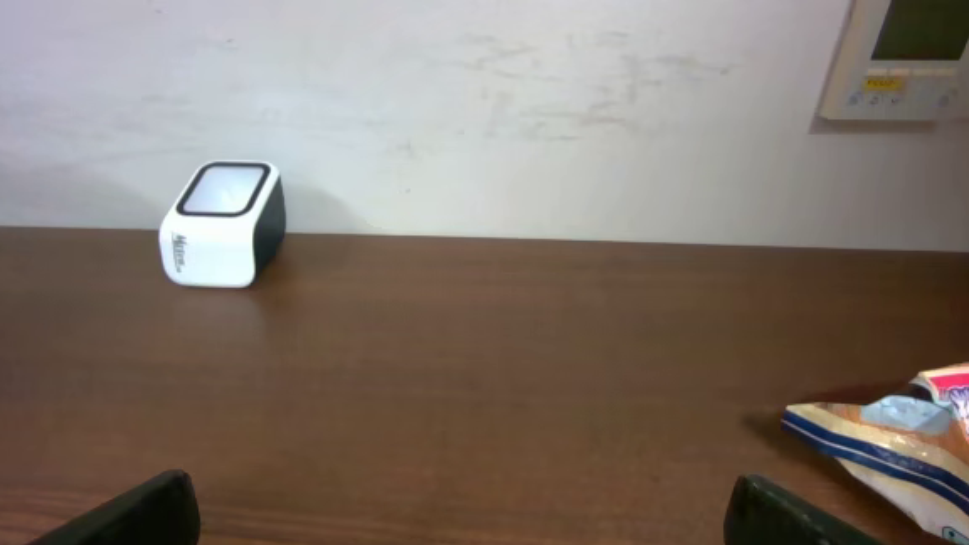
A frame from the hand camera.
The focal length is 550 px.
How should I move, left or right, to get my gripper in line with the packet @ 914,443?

right

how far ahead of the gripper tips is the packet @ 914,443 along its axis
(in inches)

6.4 in

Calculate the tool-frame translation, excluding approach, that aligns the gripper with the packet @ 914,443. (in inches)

right by 9.6 in / down by 4.7 in

